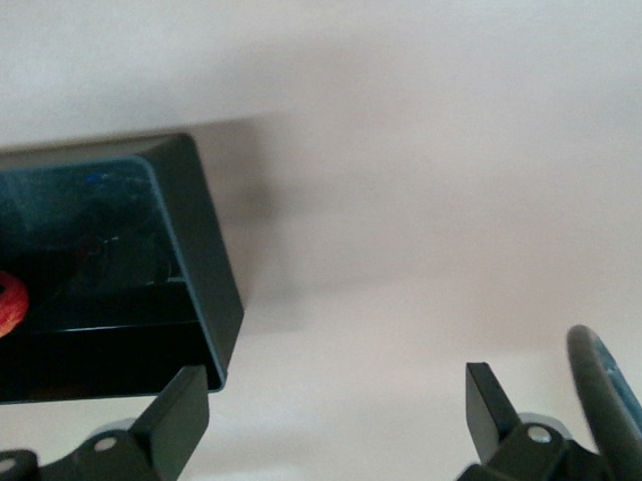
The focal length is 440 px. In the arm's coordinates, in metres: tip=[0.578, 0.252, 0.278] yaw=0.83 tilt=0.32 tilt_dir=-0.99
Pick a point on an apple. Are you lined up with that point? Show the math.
Apple: at (14, 293)
Going straight down, the gripper lands at: (374, 151)
Gap right in the picture ≈ -0.365 m
Gap up in the picture ≈ -0.134 m
Picture right, in the arm's axes = (cos(yaw), sin(yaw)) = (cos(0.83), sin(0.83)) = (0.675, 0.738)
Picture up, in the arm's axes = (-sin(yaw), cos(yaw)) = (-0.738, 0.675)
Move = gap right × picture right + gap up × picture up = -0.365 × (0.675, 0.738) + (-0.134) × (-0.738, 0.675) = (-0.147, -0.360) m
New position = tip + move = (0.578, 0.252) + (-0.147, -0.360) = (0.431, -0.108) m
Length of the move = √((-0.147)² + (-0.360)²) = 0.389 m
Lined up (within 0.02 m)? 0.389 ≥ 0.02, so no
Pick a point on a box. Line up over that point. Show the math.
Box: at (111, 243)
Going straight down, the gripper lands at: (374, 151)
Gap right in the picture ≈ -0.265 m
Gap up in the picture ≈ -0.088 m
Picture right, in the arm's axes = (cos(yaw), sin(yaw)) = (cos(0.83), sin(0.83)) = (0.675, 0.738)
Picture up, in the arm's axes = (-sin(yaw), cos(yaw)) = (-0.738, 0.675)
Move = gap right × picture right + gap up × picture up = -0.265 × (0.675, 0.738) + (-0.088) × (-0.738, 0.675) = (-0.114, -0.255) m
New position = tip + move = (0.578, 0.252) + (-0.114, -0.255) = (0.464, -0.003) m
Length of the move = √((-0.114)² + (-0.255)²) = 0.279 m
Lined up before the move (within 0.02 m)? 0.279 ≥ 0.02, so no
